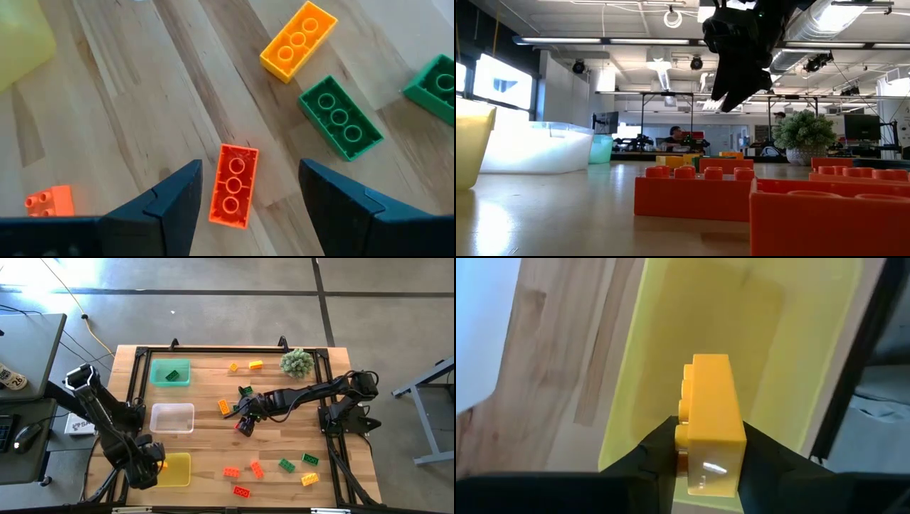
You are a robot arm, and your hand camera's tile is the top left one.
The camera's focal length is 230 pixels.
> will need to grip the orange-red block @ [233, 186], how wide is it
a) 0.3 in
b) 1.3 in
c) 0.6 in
b
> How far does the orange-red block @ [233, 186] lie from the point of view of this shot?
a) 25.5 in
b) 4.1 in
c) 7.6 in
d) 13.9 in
c
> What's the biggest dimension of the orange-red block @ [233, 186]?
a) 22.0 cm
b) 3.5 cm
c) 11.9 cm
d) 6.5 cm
d
